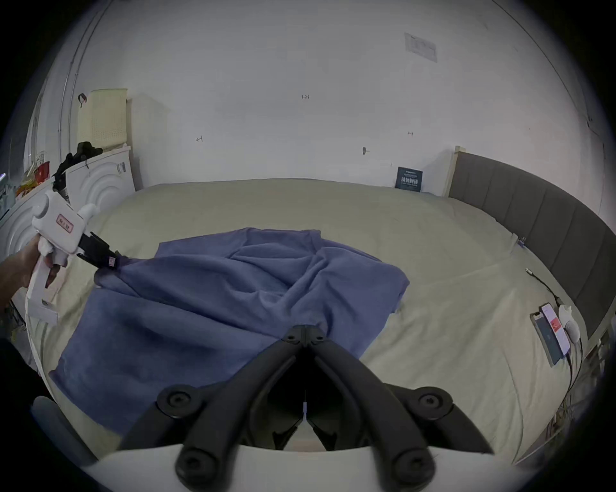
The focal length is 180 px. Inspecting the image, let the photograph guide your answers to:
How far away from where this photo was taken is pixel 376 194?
2.386ft

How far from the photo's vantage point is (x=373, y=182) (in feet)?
3.20

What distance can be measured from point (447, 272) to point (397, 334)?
0.634 ft

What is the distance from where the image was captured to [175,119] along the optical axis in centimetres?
77.3

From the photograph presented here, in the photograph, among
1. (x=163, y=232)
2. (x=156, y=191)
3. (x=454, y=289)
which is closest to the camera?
(x=454, y=289)

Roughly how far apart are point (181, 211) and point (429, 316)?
68.7 cm

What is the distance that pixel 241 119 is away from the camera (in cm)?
80.9

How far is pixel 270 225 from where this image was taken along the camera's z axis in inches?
16.28

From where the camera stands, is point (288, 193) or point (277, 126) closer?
point (288, 193)

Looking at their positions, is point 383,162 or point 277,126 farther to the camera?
point 383,162

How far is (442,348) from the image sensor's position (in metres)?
0.17

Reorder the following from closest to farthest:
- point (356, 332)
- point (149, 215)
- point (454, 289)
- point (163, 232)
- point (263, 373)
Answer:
point (263, 373)
point (356, 332)
point (454, 289)
point (163, 232)
point (149, 215)

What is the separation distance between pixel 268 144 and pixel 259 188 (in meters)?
0.36

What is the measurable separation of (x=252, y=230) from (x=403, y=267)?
0.949 ft

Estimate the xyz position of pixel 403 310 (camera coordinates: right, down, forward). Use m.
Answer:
(0.132, 0.088, 0.221)

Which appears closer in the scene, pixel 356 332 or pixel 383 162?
pixel 356 332

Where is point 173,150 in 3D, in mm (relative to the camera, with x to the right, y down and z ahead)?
(-888, -637, 882)

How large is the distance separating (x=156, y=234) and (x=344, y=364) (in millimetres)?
509

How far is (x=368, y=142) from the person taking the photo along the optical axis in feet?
2.82

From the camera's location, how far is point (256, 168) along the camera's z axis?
0.96 m

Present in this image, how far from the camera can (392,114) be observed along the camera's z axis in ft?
2.48

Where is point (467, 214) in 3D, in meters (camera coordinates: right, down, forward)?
(0.675, -0.134, 0.570)

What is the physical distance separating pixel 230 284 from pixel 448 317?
0.32 meters
